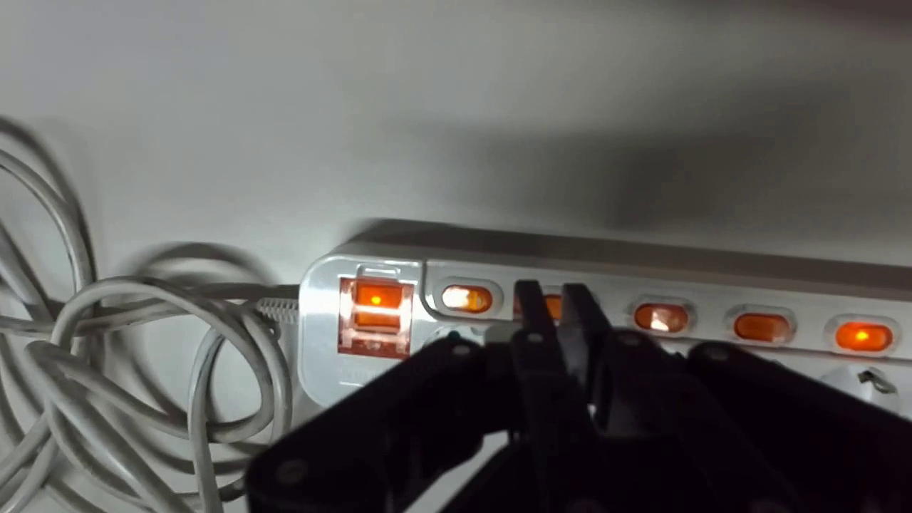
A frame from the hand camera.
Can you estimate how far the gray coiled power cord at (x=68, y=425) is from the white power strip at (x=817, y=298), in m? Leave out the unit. 0.352
